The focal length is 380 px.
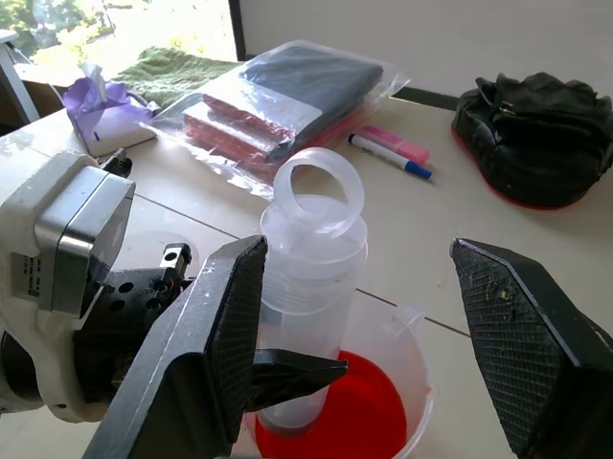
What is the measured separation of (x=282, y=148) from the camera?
1.442 ft

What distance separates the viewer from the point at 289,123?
1.452 feet

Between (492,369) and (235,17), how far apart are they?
3.367 ft

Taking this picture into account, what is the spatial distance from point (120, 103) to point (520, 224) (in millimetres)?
501

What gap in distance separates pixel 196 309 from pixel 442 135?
1.709ft

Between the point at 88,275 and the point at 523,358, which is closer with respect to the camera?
the point at 523,358

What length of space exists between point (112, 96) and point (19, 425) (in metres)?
0.397

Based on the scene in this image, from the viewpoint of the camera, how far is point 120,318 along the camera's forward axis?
14.4cm

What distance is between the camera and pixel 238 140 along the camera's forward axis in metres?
0.452

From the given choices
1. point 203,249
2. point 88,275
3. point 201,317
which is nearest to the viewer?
point 201,317

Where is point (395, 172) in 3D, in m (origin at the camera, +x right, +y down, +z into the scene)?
(0.115, -0.069, 0.459)

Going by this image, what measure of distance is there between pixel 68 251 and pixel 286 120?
0.368m

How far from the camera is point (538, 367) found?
62mm

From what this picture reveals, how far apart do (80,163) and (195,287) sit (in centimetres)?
8.4

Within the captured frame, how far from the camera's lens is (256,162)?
436 mm

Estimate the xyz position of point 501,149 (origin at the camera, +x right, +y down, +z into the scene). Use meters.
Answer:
(0.214, -0.085, 0.399)

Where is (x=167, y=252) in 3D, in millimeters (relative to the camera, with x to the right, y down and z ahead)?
(-63, 11, 178)

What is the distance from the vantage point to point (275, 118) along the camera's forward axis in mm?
450

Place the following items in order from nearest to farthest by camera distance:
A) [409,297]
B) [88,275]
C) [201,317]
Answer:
[201,317] → [88,275] → [409,297]

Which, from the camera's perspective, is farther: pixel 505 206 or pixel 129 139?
pixel 129 139

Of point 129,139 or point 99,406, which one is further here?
point 129,139

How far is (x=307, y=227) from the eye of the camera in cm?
12.8

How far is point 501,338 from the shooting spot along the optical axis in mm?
75
